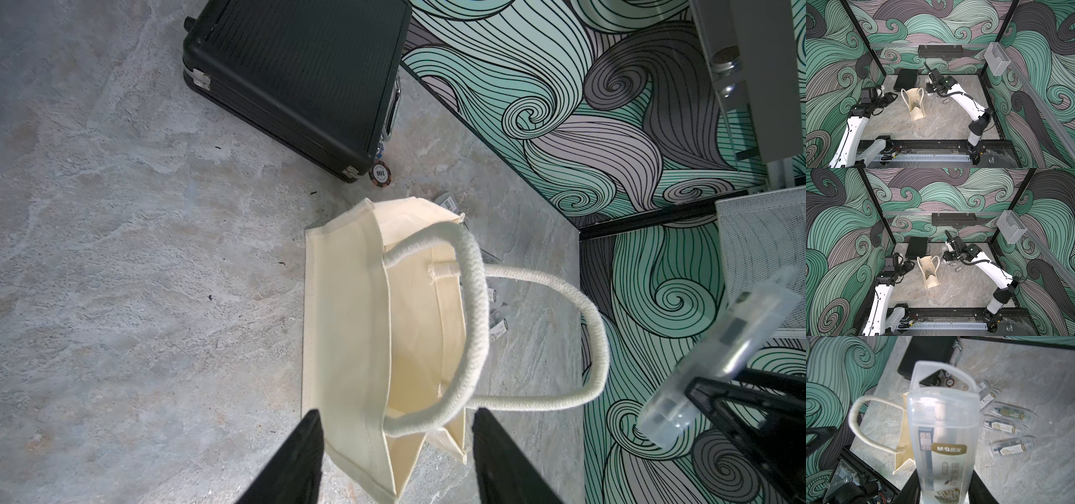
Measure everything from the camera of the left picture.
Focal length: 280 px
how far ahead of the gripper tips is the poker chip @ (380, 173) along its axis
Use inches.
Roughly 15.3 inches
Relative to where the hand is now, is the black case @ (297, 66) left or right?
Left
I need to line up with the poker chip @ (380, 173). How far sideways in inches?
1.0 inches left
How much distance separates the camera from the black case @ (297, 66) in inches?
Roughly 12.7 inches
